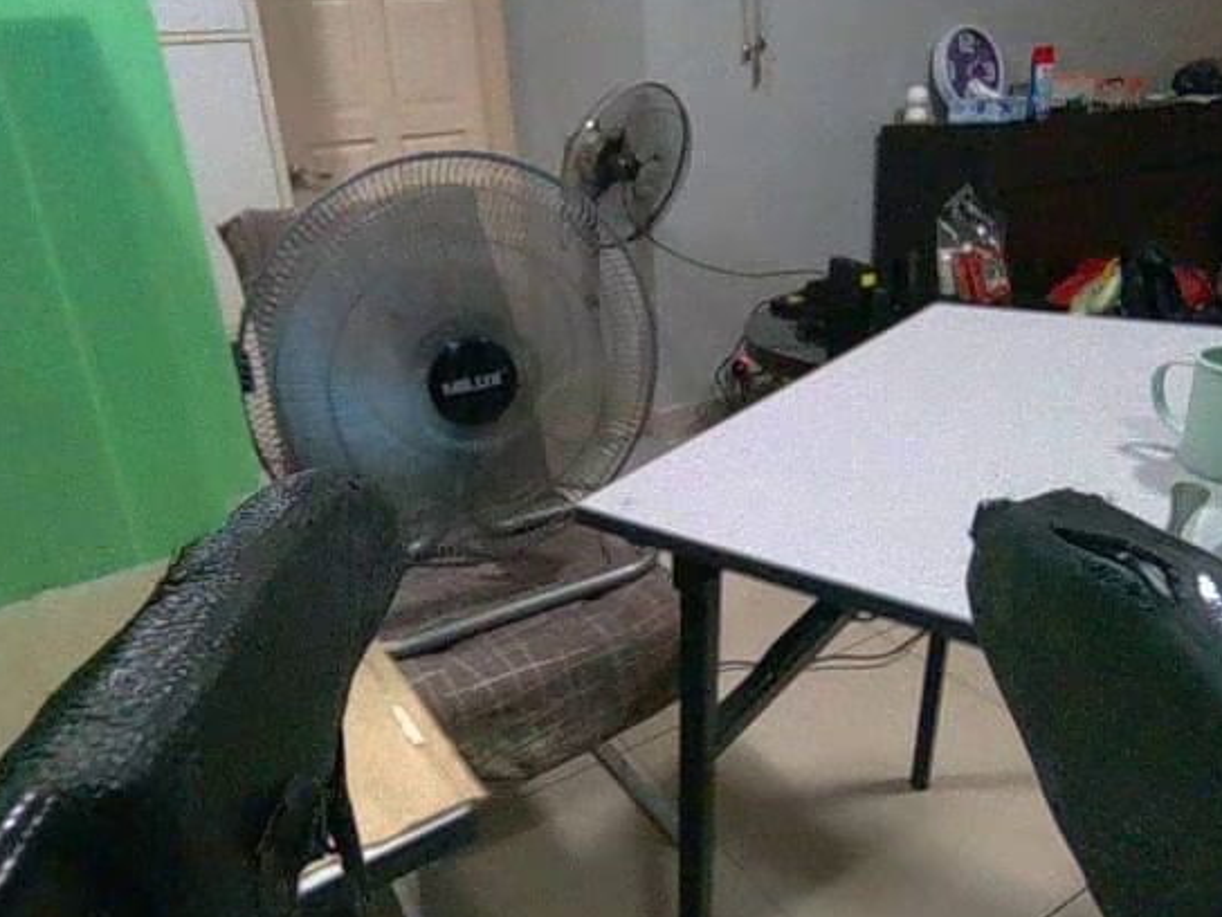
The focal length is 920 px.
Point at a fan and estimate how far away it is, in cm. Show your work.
Position in the image: (448, 336)
Endpoints: (276, 245), (630, 450)
Apparent size = √((630 - 276)² + (450 - 245)²) = 409 px
Actual size ≈ 43.0 cm
Depth = focal length × actual size / apparent size = 920 × 43.0 / 409 = 96.7 cm
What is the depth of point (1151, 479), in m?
0.59
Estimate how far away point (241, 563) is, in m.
0.07
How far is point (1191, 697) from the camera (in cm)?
6.7
